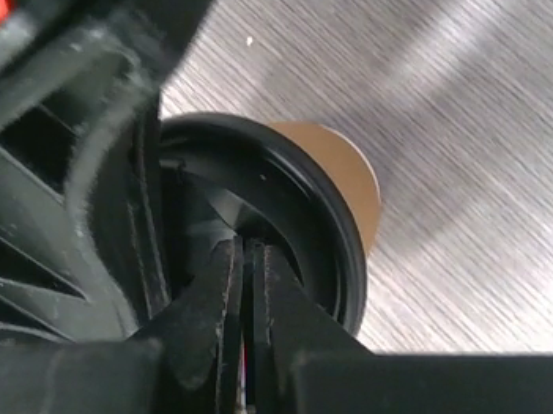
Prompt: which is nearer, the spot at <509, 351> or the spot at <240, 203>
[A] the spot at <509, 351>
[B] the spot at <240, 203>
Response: B

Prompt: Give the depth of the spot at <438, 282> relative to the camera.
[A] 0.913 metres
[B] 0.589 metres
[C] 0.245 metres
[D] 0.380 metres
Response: C

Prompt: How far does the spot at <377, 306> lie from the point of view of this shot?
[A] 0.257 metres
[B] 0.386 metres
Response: A

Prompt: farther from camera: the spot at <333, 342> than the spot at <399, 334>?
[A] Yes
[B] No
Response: B

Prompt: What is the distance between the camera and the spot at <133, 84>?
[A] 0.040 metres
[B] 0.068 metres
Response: B

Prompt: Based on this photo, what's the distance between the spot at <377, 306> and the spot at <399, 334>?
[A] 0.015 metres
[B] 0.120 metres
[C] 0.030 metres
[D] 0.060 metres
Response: A

